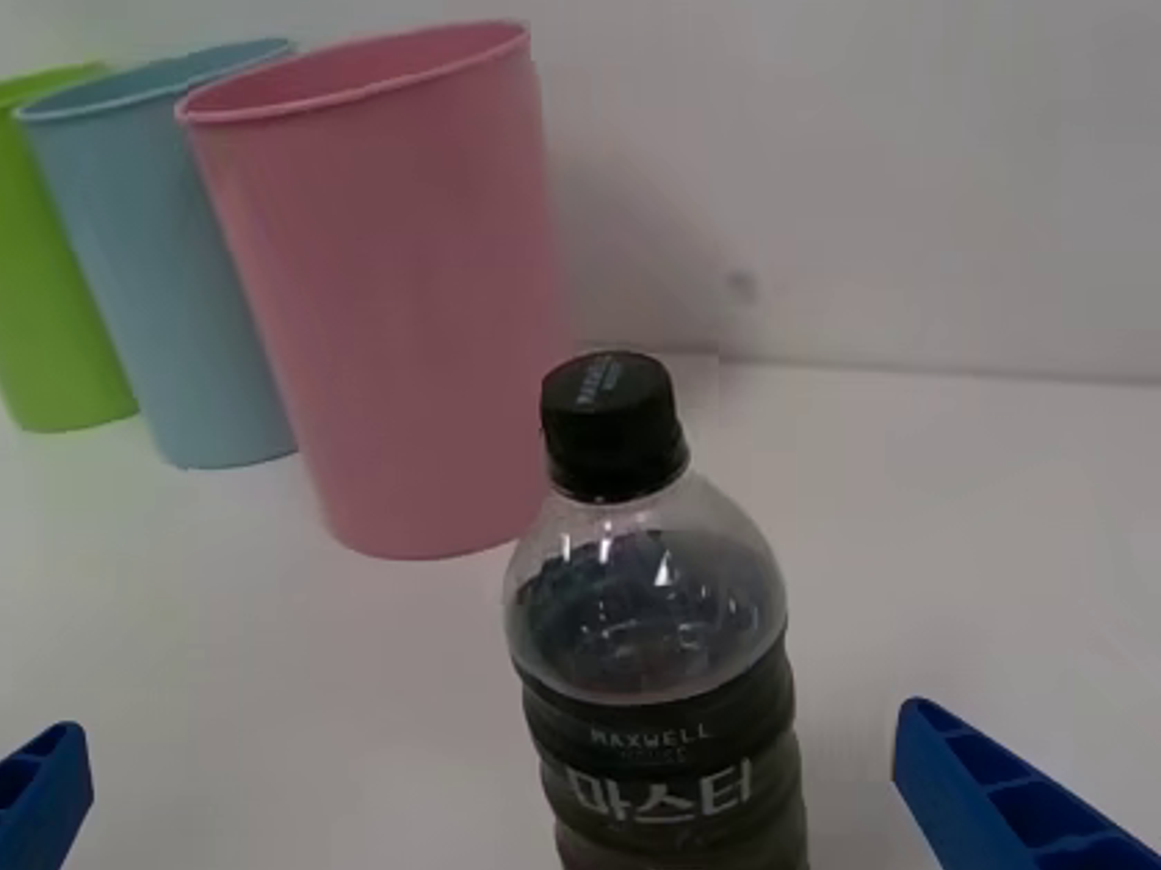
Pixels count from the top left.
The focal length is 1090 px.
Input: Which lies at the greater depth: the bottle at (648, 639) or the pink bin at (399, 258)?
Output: The pink bin.
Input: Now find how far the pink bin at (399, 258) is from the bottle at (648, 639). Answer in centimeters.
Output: 25.4 centimeters.
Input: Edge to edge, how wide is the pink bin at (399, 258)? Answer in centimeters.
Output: 13.7 centimeters.
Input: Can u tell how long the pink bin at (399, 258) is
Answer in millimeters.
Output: 267 millimeters.
